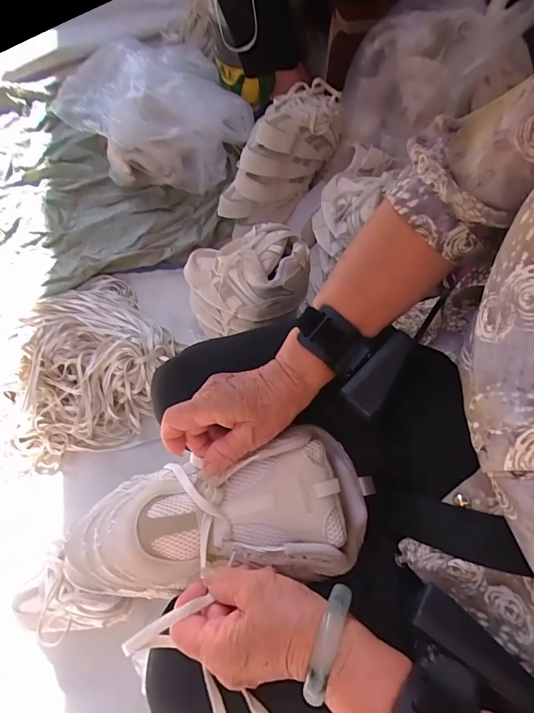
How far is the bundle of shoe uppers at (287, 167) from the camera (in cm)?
80.4
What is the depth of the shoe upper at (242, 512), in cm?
35.0
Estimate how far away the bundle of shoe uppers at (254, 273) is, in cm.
62.2
